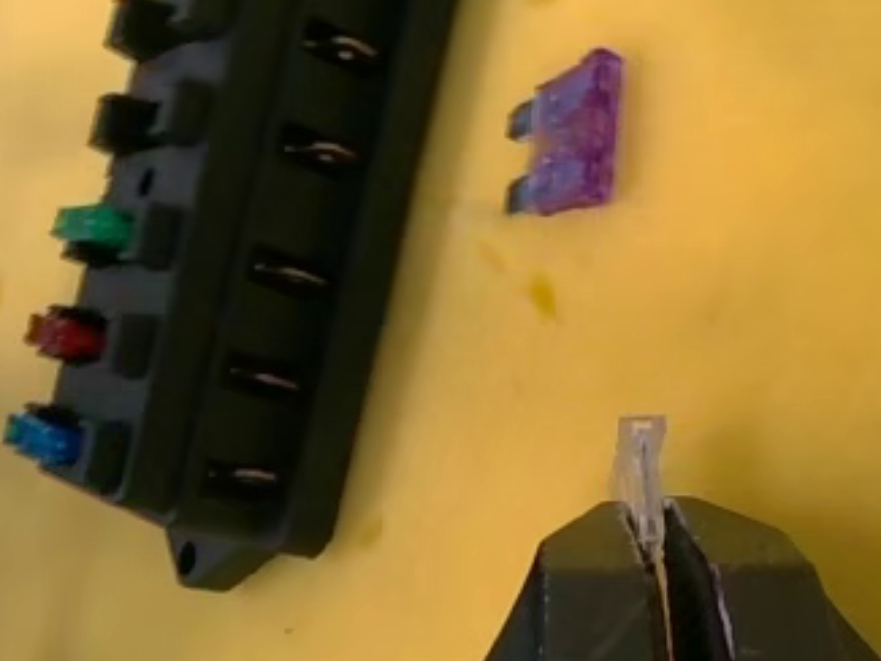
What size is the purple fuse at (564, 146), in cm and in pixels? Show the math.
Physical span ≈ 1.8 cm
Opposite edges: (561, 211), (568, 70)
Apparent span = √((568 − 561)² + (211 − 70)²) = 141 px
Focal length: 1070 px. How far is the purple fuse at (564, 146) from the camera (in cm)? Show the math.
Distance = focal length × physical span ÷ apparent span = 1070 × 1.8 ÷ 141 = 13.7 cm
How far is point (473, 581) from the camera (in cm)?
13.3
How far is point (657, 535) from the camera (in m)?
0.100
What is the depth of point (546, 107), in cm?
13.4
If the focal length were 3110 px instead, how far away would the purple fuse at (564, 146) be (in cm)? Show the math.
Distance = focal length × physical span ÷ apparent span = 3110 × 1.8 ÷ 141 = 39.7 cm
